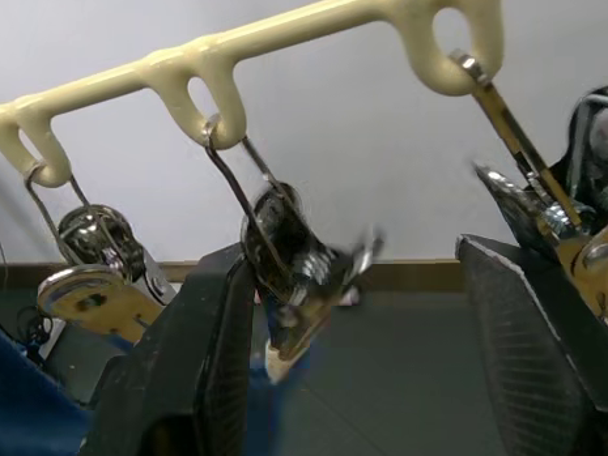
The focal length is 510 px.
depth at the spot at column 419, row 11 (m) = 0.081
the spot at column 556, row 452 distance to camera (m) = 0.066
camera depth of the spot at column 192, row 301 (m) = 0.079
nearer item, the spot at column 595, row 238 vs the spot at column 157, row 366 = spot at column 157, row 366
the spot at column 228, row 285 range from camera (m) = 0.082
